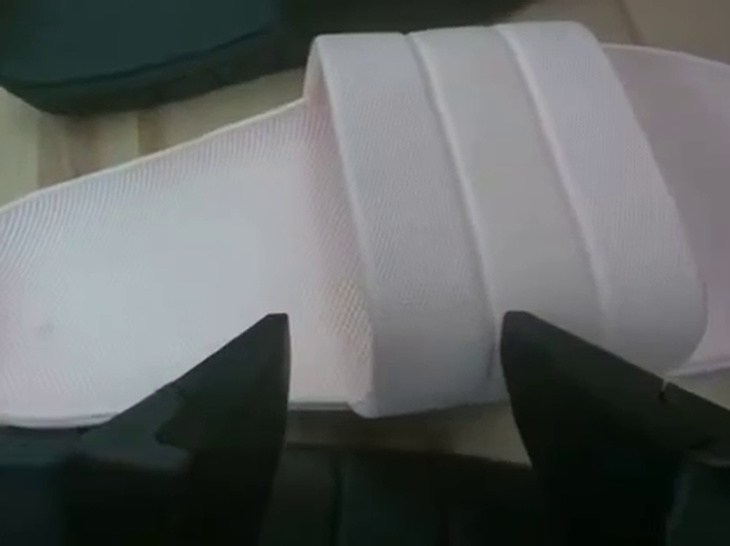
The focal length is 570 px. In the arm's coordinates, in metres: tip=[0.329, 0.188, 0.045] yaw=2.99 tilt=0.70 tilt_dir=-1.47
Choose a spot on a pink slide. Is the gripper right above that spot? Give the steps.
Pink slide: at (361, 249)
Where the gripper would land: (400, 331)
Error right in the image ≈ -0.006 m
Error up in the image ≈ 0.015 m
Image right, in the arm's axes = (cos(yaw), sin(yaw)) = (cos(2.99), sin(2.99)) = (-0.989, 0.151)
Image up, in the arm's axes = (-sin(yaw), cos(yaw)) = (-0.151, -0.989)
Move = error right · image right + error up · image up = -0.006 · (-0.989, 0.151) + 0.015 · (-0.151, -0.989) = (0.004, -0.016) m
New position = tip + move = (0.329, 0.188) + (0.004, -0.016) = (0.333, 0.172) m
Length of the move = √(0.004² + (-0.016)²) = 0.016 m
Lined up (within 0.02 m)? 0.016 < 0.02, so yes
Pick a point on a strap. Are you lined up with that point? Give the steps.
Strap: at (485, 179)
Where the gripper would land: (400, 331)
Error right in the image ≈ 0.019 m
Error up in the image ≈ 0.031 m
Image right, in the arm's axes = (cos(yaw), sin(yaw)) = (cos(2.99), sin(2.99)) = (-0.989, 0.151)
Image up, in the arm's axes = (-sin(yaw), cos(yaw)) = (-0.151, -0.989)
Move = error right · image right + error up · image up = 0.019 · (-0.989, 0.151) + 0.031 · (-0.151, -0.989) = (-0.023, -0.028) m
New position = tip + move = (0.329, 0.188) + (-0.023, -0.028) = (0.306, 0.160) m
Length of the move = √((-0.023)² + (-0.028)²) = 0.036 m
Lined up (within 0.02 m)? 0.036 ≥ 0.02, so no
